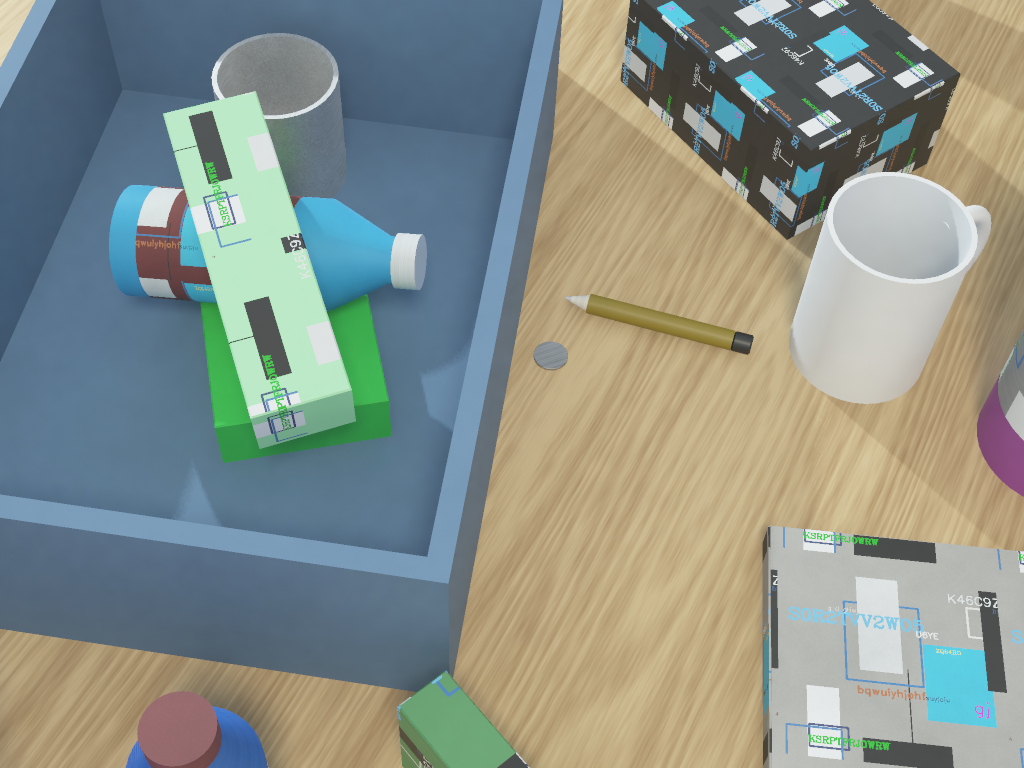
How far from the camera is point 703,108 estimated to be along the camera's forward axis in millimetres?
904

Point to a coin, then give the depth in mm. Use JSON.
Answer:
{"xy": [550, 355], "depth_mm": 832}

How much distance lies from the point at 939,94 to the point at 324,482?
0.44 m

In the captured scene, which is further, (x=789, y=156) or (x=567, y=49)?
(x=567, y=49)

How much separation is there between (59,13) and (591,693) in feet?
1.62

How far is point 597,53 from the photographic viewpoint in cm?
99.0

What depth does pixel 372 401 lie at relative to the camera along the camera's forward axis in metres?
0.76

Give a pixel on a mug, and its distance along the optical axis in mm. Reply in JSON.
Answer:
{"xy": [287, 89], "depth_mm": 901}

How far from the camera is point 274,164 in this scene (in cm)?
72.1

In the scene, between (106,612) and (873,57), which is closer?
(106,612)

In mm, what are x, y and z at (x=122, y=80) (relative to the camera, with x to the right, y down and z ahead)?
(-258, -201, 943)

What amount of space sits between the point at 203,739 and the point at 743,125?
1.695 ft

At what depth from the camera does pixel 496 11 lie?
0.85 meters

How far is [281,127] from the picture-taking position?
83.0 cm

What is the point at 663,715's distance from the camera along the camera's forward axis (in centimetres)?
70.6

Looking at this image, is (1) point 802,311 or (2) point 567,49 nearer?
(1) point 802,311

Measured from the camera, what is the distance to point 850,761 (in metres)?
0.68

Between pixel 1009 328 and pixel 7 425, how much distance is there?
1.924 ft

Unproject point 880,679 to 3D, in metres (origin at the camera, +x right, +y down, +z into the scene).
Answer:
(0.181, 0.145, 0.701)
